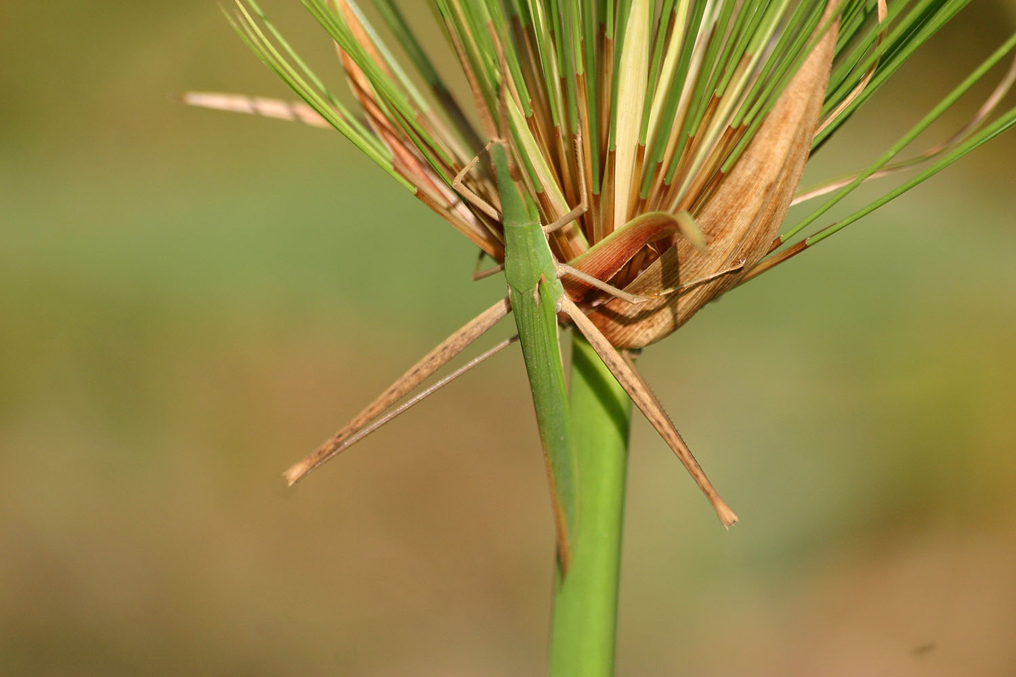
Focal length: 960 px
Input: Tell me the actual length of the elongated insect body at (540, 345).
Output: The actual length of the elongated insect body at (540, 345) is close to 6.0 cm.
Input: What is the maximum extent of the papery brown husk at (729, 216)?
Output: The overall length of the papery brown husk at (729, 216) works out to 5.0 cm.
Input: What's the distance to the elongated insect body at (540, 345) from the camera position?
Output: From the viewpoint of this photo, the elongated insect body at (540, 345) is 13.6 cm away.
